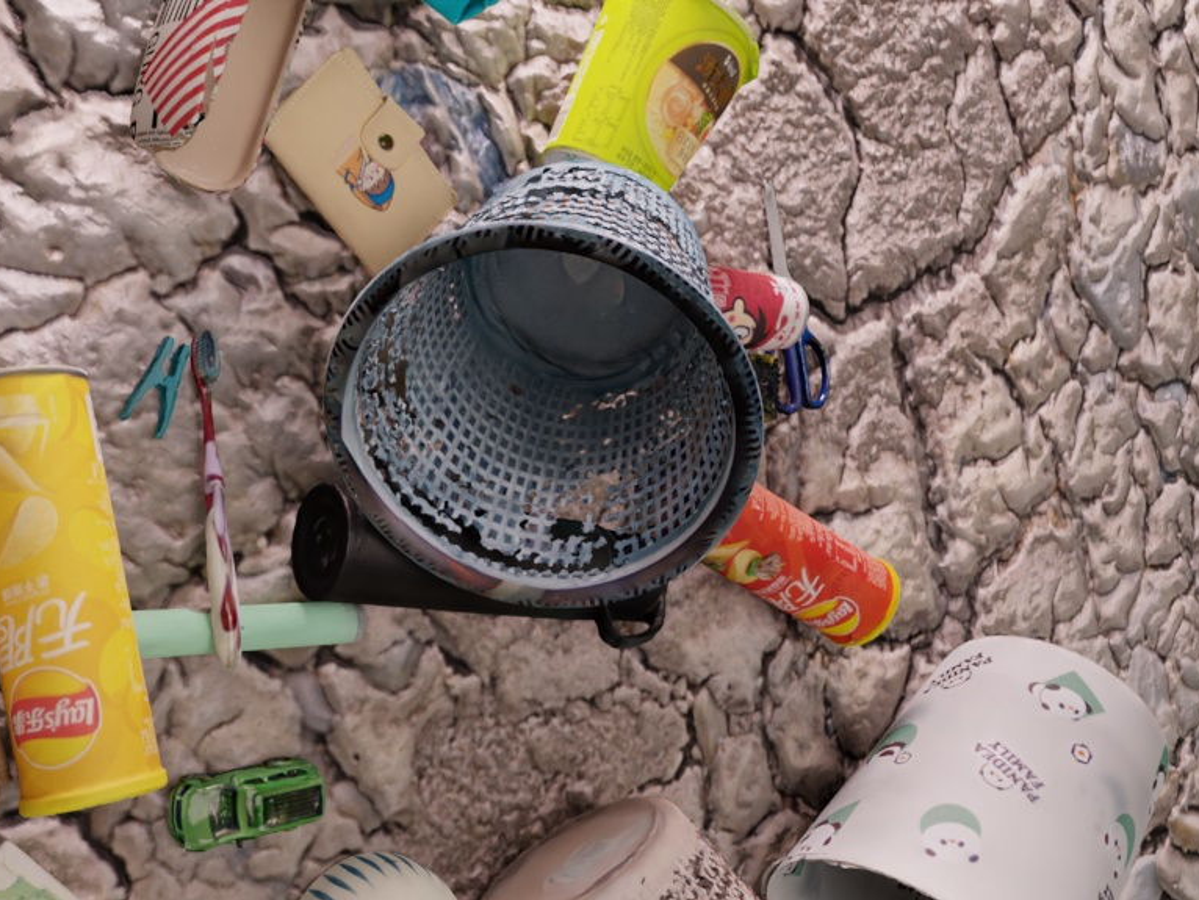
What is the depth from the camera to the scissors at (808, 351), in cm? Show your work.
Edge pixels: (770, 181), (780, 416)
Actual span parallel to the image plane ≈ 17.3 cm
Span in pixels = √((780 - 770)² + (416 - 181)²) = 235 px
Focal length ≈ 1440 px
Depth = focal length · actual span / span in pixels = 1440 · 17.3 / 235 = 106.0 cm
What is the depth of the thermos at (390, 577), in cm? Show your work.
Edge pixels: (293, 528), (651, 639)
Actual span parallel to the image plane ≈ 22.8 cm
Span in pixels = √((651 - 293)² + (639 - 528)²) = 375 px
Depth = focal length · actual span / span in pixels = 1440 · 22.8 / 375 = 87.6 cm
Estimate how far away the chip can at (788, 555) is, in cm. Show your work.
Edge pixels: (734, 523), (891, 622)
Actual span parallel to the image plane ≈ 13.1 cm
Span in pixels = √((891 - 734)² + (622 - 523)²) = 186 px
Depth = focal length · actual span / span in pixels = 1440 · 13.1 / 186 = 101.4 cm
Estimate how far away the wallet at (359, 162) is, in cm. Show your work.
Edge pixels: (303, 82), (427, 237)
Actual span parallel to the image plane ≈ 11.6 cm
Span in pixels = √((427 - 303)² + (237 - 82)²) = 198 px
Depth = focal length · actual span / span in pixels = 1440 · 11.6 / 198 = 84.4 cm
